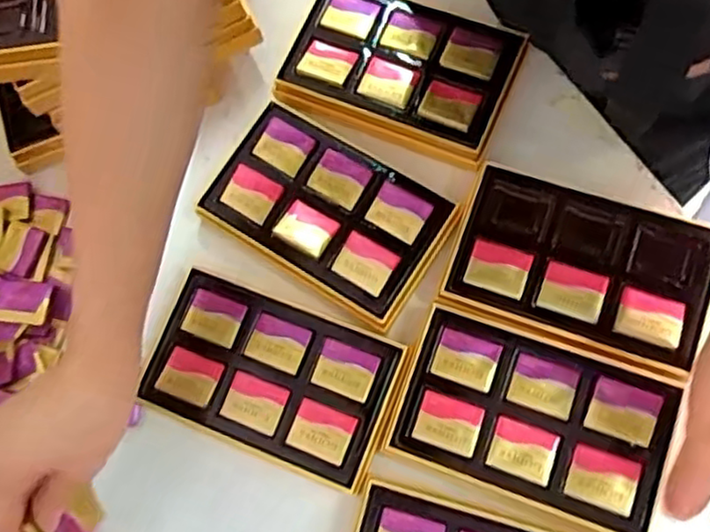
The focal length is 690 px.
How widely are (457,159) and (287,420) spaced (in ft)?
0.717

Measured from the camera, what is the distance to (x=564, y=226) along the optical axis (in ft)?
1.558

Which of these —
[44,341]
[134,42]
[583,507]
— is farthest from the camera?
[44,341]

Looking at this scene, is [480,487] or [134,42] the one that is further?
[480,487]

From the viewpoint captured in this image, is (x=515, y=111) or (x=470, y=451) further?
(x=515, y=111)

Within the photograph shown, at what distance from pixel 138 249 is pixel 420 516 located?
0.238 metres

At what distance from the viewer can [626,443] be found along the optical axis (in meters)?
0.432

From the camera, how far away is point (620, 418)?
43.7cm

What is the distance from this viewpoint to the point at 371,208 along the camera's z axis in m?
0.486

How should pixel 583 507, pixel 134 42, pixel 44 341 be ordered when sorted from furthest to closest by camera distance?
pixel 44 341 > pixel 583 507 > pixel 134 42

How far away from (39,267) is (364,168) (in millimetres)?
259

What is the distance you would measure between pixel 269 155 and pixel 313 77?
0.226 feet

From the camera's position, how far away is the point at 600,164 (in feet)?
1.702

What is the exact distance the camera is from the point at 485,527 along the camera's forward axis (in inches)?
16.92

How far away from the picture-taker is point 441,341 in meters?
0.459

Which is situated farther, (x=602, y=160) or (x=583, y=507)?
(x=602, y=160)

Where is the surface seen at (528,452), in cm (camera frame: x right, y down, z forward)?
(10.8, 11.6, 43.6)

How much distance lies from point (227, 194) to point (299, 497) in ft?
0.709

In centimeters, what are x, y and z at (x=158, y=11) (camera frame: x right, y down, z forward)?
(-8.7, -11.3, 30.3)

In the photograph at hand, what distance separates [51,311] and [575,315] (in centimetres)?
37.6

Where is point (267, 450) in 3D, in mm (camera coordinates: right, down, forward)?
(-58, 122, 455)

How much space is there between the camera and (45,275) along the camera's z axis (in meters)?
0.522

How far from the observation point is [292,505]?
1.497 feet
